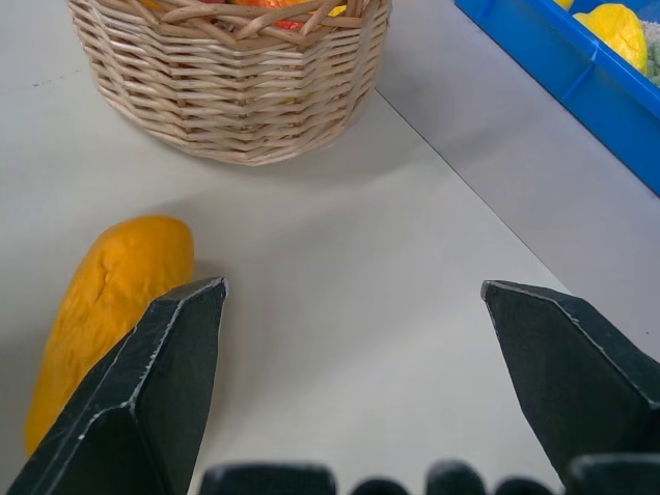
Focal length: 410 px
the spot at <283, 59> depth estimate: 193 mm
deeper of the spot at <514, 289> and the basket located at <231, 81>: The basket located at <231, 81>
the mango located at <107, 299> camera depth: 155 mm
